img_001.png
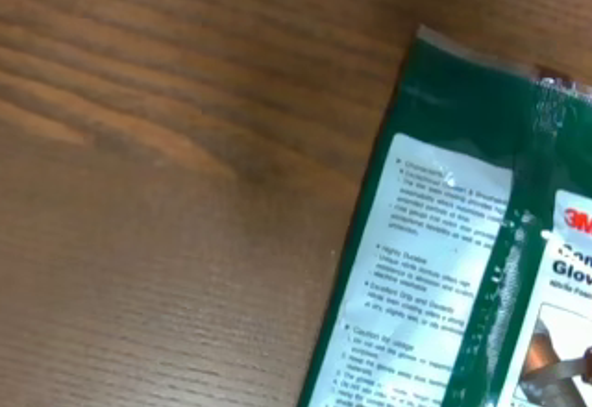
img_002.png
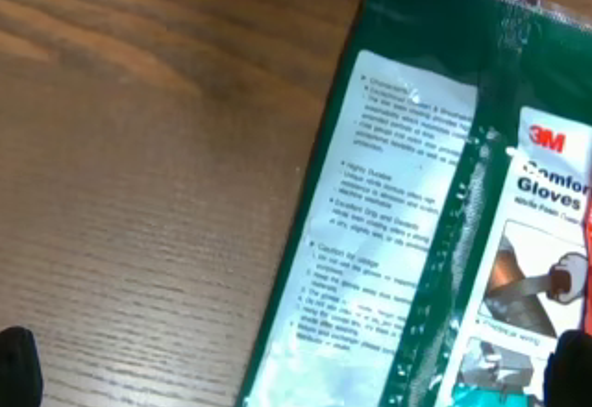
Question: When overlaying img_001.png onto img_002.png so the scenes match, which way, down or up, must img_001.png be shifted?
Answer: Up.

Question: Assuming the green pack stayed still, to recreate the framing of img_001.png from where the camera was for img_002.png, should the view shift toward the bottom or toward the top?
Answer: Toward the top.

